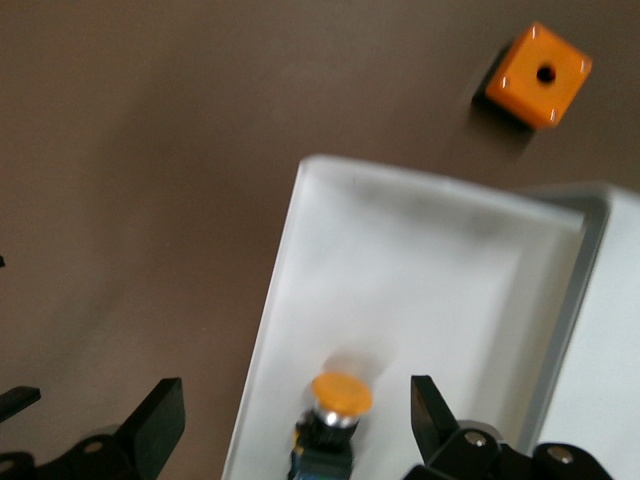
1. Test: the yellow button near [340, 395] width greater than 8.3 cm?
no
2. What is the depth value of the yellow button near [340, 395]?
It's roughly 24.3 cm from the lens.
